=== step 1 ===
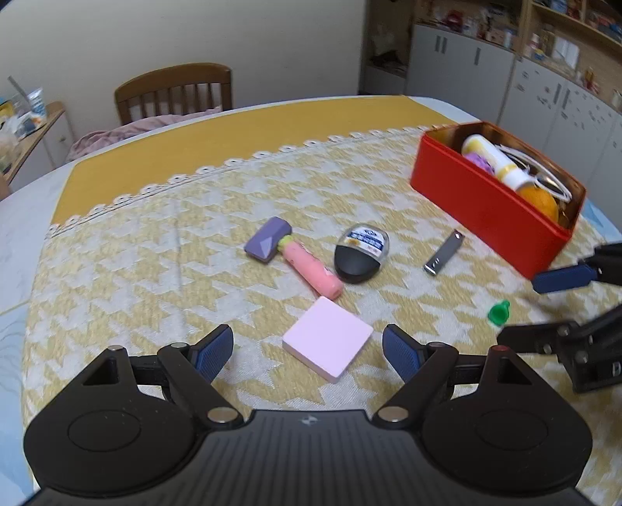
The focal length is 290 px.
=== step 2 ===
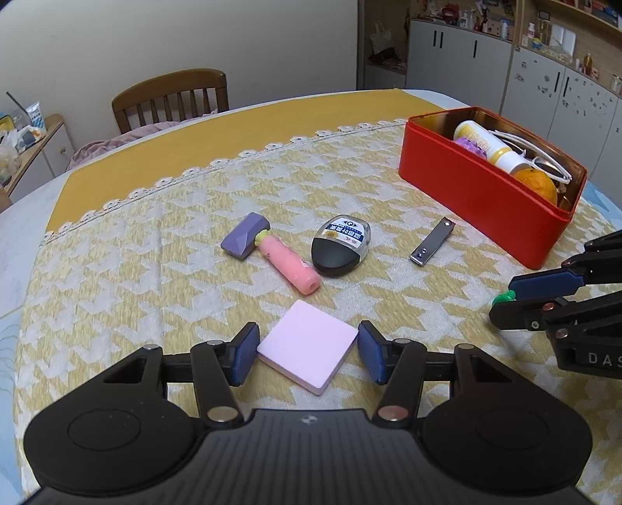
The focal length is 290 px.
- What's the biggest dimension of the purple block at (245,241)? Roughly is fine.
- 40 millimeters
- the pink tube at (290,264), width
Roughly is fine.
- 17 millimeters
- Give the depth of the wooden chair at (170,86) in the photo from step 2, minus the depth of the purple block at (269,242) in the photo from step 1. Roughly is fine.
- 574 millimeters
